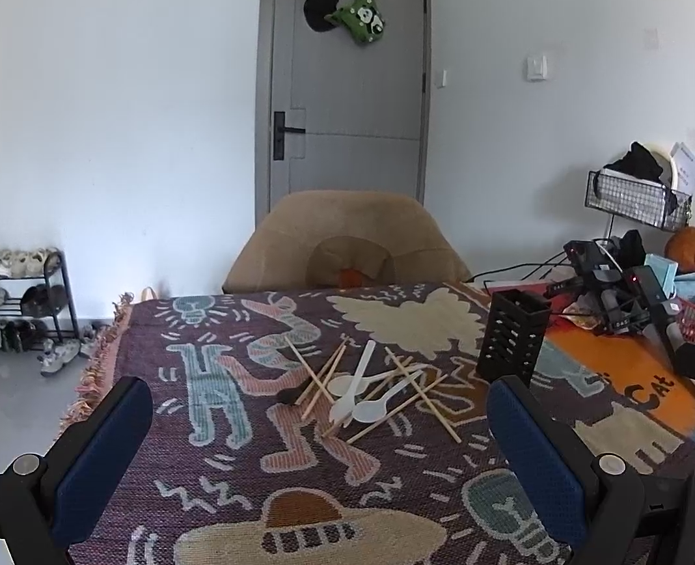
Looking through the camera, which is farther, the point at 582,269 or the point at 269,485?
the point at 582,269

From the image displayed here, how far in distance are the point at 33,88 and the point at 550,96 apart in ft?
7.19

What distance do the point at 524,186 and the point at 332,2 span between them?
47.43 inches

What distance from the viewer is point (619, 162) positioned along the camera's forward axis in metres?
0.76

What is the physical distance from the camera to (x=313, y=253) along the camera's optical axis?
3.101 ft

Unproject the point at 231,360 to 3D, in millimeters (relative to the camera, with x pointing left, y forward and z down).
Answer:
(157, 529, 108)

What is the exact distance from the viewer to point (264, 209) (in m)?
1.88

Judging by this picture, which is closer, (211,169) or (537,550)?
(537,550)

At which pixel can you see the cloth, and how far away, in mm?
[379, 511], 317 mm

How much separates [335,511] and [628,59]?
1.20 meters

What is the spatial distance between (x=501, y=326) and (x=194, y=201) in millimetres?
1628

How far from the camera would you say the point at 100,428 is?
81 mm

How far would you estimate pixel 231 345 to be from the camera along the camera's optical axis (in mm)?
566

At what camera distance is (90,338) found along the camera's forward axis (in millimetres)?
1666

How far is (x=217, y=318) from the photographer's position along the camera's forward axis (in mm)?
644

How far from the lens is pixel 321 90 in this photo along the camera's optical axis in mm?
1737

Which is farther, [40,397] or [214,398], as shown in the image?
[40,397]

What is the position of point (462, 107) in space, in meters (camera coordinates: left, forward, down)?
(-0.526, 1.622, -0.774)
